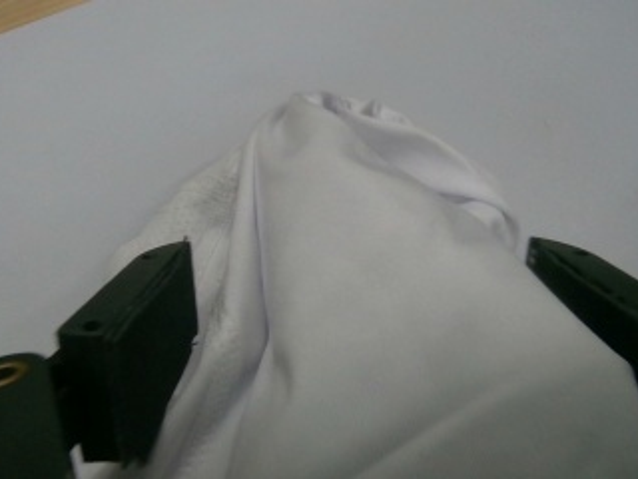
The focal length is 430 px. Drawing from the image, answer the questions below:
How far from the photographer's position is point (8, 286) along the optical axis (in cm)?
15.3

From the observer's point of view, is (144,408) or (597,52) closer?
(144,408)

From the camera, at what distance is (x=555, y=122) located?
210 millimetres

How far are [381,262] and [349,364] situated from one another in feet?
0.053

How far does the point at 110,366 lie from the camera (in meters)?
0.064

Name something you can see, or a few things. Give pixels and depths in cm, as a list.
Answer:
- white garment [369, 338]: 6.3 cm

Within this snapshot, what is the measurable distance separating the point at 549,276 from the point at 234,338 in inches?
2.65

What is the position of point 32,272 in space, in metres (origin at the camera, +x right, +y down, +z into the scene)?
(-0.105, 0.012, 0.156)

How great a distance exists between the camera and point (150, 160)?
0.185 m

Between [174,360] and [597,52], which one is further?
[597,52]

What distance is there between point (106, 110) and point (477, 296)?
195 millimetres

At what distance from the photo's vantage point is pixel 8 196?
0.564 feet

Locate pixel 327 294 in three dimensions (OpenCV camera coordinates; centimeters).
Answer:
(0.1, 0.9, 6.9)

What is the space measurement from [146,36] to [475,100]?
0.572 feet

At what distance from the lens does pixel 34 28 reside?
22.6cm

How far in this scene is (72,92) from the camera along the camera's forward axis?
204 millimetres

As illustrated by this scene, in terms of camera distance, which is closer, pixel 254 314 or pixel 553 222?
pixel 254 314

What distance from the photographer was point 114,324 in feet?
0.217
